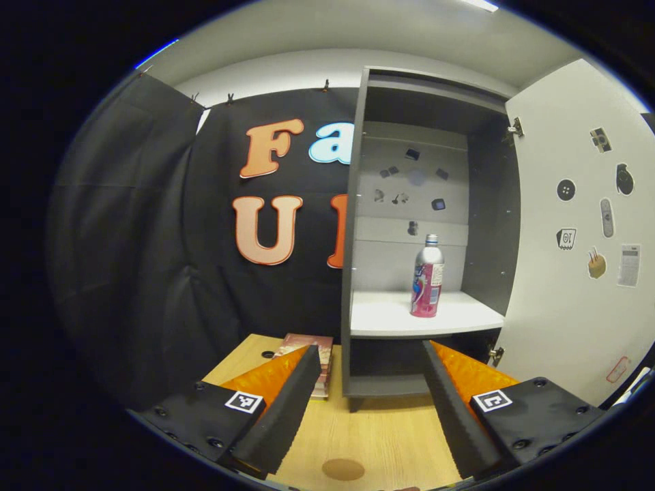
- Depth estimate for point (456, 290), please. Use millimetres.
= 631
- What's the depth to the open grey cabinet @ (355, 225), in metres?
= 0.384
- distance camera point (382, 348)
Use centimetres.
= 61.1
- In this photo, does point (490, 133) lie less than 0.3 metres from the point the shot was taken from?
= no
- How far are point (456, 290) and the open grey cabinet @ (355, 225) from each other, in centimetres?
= 49.4
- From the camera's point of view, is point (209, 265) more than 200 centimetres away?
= no
